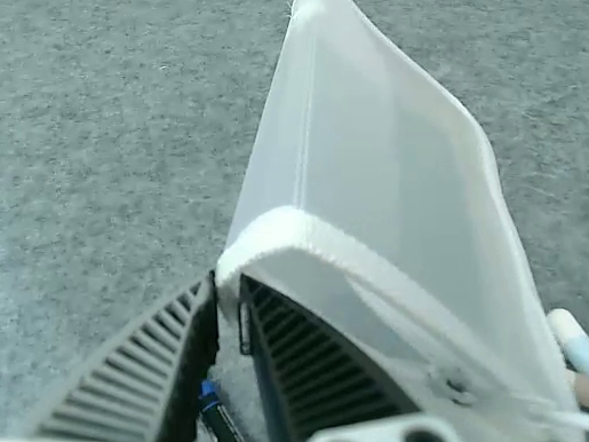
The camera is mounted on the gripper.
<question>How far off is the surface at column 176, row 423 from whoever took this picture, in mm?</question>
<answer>87 mm</answer>
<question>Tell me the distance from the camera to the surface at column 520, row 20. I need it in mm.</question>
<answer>386 mm</answer>
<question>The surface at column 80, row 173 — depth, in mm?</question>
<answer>297 mm</answer>
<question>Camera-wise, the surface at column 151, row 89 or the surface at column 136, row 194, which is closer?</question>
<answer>the surface at column 136, row 194</answer>
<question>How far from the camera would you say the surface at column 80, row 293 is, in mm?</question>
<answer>252 mm</answer>
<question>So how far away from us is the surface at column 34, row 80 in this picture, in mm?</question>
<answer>345 mm</answer>
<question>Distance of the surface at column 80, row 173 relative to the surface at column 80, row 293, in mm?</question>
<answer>80 mm</answer>
